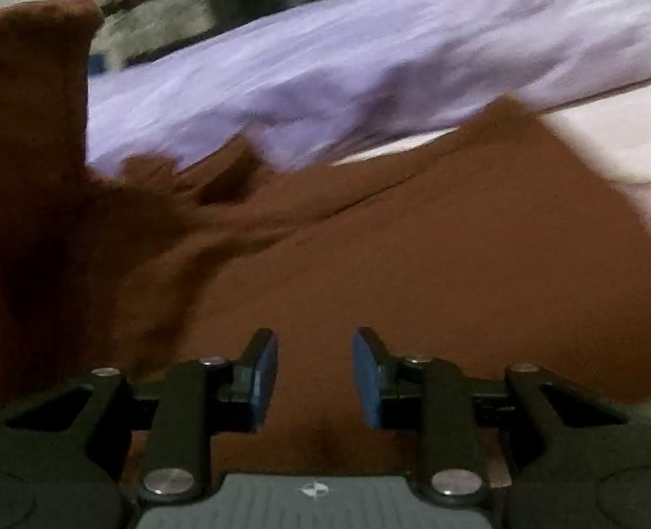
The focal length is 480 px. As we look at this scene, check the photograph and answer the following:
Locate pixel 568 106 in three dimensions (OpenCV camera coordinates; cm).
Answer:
(23.3, -14.6, 40.5)

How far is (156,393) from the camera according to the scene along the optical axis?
0.089 m

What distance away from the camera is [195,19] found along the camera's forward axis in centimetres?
213.8

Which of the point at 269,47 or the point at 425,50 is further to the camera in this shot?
the point at 269,47

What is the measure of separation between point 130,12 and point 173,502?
2508 mm

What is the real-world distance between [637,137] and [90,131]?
0.786m

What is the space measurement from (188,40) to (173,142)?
1963mm

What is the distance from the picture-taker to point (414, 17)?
0.574m

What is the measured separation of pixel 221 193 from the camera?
42.1 cm

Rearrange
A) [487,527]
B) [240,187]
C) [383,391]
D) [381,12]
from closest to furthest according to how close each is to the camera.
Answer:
1. [487,527]
2. [383,391]
3. [240,187]
4. [381,12]

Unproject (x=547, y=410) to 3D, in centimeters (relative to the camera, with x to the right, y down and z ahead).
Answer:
(3.7, 2.5, 7.4)

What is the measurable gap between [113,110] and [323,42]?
0.403 meters

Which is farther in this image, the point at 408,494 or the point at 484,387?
the point at 484,387

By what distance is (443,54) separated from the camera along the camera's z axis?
17.16 inches

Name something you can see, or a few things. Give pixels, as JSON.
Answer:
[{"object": "brown garment", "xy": [442, 258]}, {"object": "lilac duvet", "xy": [442, 29]}]

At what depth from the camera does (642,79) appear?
1.255 feet

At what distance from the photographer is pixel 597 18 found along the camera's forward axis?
424 millimetres

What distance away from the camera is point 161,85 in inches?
29.33
